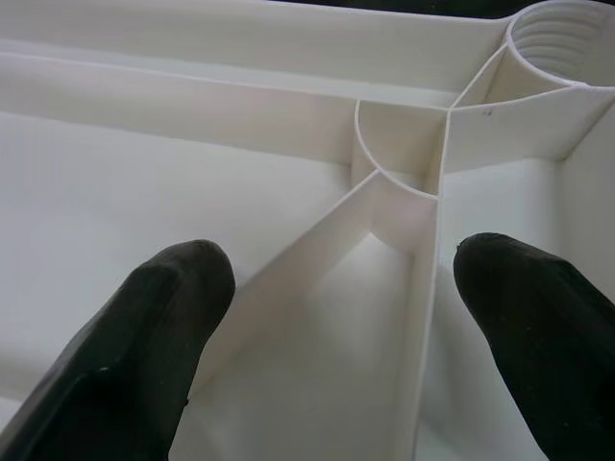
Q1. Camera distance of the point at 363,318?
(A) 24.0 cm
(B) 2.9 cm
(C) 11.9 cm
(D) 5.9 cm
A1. C

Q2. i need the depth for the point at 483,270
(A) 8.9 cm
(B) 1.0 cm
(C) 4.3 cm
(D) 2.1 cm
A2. A

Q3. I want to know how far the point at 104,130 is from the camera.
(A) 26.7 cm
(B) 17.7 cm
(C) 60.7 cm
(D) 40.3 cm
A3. B

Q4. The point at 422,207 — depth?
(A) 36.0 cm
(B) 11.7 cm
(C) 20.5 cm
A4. B

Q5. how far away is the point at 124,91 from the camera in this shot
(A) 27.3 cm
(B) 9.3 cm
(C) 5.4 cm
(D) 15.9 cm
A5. D

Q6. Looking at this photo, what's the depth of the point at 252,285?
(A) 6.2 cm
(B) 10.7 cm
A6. B

